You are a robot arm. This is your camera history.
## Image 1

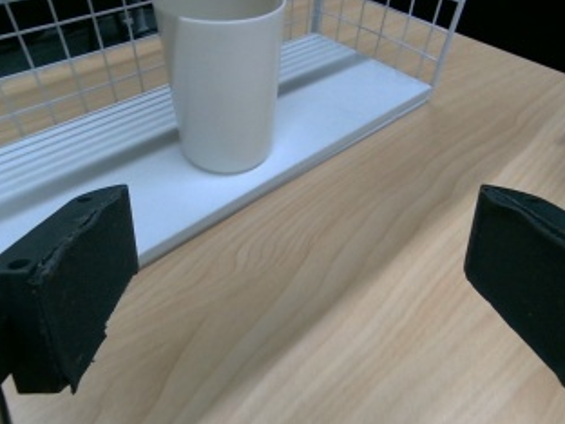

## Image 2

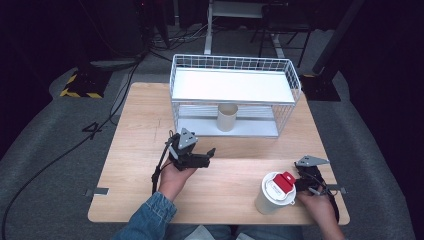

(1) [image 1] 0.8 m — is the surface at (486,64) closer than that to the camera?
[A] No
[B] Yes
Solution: B
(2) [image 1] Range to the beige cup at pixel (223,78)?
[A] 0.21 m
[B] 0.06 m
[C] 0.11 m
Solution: A
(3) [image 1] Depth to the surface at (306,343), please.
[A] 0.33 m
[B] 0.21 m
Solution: B
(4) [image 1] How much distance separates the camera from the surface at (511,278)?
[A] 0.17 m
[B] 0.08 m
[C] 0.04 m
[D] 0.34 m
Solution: B
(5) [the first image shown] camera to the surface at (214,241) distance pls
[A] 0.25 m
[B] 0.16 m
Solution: A
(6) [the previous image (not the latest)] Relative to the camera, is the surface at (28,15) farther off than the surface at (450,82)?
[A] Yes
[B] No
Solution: A
